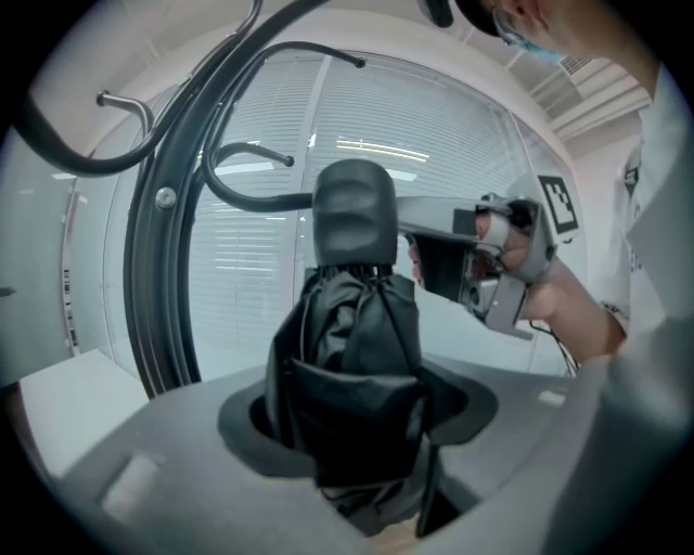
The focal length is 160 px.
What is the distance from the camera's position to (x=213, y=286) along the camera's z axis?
427 millimetres

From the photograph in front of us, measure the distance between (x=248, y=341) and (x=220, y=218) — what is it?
40.3cm

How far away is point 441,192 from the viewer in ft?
1.709

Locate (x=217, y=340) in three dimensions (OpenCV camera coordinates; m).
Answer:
(-0.438, 0.213, 0.430)

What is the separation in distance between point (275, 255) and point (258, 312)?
180 millimetres

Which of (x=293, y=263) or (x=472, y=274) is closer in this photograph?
(x=472, y=274)

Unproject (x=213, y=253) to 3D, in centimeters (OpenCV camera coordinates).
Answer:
(-43.4, -7.3, 42.4)

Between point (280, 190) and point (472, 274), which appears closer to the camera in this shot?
point (472, 274)

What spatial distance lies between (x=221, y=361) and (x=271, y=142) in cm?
76.7

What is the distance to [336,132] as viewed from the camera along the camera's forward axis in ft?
1.534

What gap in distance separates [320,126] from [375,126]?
207mm

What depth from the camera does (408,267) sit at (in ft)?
1.639

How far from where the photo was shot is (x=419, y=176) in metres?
0.508

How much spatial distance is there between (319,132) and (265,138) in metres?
0.192

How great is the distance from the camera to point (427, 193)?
514 mm

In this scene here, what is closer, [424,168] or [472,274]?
[472,274]

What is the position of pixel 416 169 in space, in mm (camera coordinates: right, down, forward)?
(239, -387, 507)

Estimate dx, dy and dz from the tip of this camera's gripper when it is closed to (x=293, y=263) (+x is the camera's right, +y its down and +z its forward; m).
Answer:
(-0.173, -0.089, 0.345)

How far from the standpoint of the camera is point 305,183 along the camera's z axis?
0.454 metres

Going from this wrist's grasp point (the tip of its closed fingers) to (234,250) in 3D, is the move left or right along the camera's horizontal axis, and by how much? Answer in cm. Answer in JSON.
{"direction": "left", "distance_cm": 35.9}

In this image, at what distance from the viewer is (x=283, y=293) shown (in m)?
0.453

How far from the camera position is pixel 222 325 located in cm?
43.2

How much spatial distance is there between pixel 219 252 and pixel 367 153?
1.910 feet

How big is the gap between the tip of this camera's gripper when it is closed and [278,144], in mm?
649
